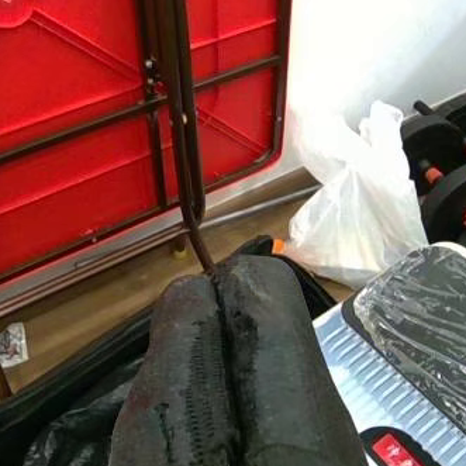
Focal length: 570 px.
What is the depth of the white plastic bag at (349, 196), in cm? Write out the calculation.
Real span ≈ 19.6 cm
Edge pixels: (303, 206), (413, 184)
Apparent span = √((413 - 303)² + (206 - 184)²) = 112 px
Distance = focal length · real span / apparent span = 570 · 19.6 / 112 = 99.8 cm
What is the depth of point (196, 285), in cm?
9.4
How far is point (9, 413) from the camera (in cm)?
62.6
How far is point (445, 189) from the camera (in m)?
1.04
